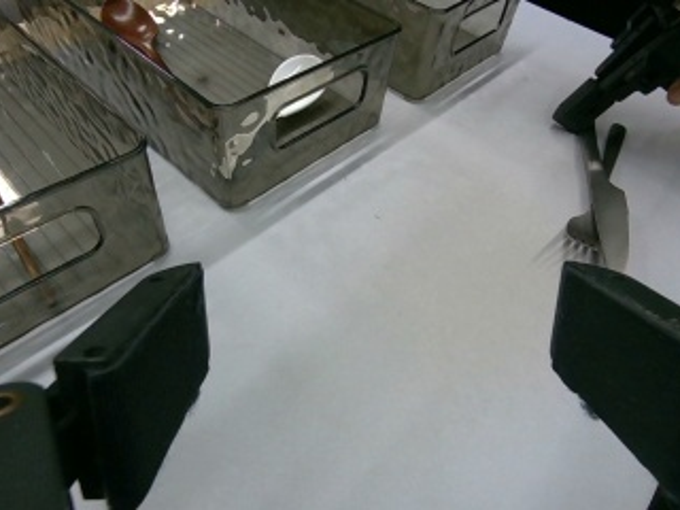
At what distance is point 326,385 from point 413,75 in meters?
0.263

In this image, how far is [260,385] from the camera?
0.223 meters

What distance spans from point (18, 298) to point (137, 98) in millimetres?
146

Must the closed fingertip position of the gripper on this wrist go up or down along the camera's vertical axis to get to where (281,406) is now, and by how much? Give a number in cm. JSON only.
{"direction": "down", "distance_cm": 6.4}

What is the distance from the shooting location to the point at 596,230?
307mm

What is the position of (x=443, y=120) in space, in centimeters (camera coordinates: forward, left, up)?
(37.6, -8.5, 11.0)

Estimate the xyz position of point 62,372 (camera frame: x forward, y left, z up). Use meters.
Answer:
(0.064, 0.038, -0.016)

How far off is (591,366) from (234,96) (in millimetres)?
338

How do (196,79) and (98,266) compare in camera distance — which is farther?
(196,79)

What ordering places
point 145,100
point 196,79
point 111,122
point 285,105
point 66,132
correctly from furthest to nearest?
point 196,79 > point 66,132 > point 145,100 > point 285,105 > point 111,122

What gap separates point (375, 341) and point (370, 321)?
12 millimetres

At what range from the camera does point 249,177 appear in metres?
0.279

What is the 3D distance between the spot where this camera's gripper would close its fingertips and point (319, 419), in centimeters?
12.5

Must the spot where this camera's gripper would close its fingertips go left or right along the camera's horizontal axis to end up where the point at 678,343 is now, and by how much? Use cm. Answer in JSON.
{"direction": "right", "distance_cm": 3.9}

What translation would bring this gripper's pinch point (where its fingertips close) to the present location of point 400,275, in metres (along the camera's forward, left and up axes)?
(0.161, -0.026, -0.004)

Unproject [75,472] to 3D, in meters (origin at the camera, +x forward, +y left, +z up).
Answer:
(0.065, 0.038, -0.031)

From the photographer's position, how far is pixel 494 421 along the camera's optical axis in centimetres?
22.4

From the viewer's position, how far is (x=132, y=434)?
0.220 ft

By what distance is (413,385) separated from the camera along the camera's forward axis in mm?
231

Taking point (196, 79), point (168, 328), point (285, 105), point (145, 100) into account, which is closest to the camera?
point (168, 328)

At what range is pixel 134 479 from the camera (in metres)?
0.069

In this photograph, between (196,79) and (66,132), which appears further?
(196,79)

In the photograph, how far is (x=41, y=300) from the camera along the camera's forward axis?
0.217 metres

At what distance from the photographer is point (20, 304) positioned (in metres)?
0.211

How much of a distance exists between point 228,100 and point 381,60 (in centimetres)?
12.6

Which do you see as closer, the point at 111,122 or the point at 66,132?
the point at 111,122

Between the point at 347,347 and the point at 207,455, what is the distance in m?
0.084
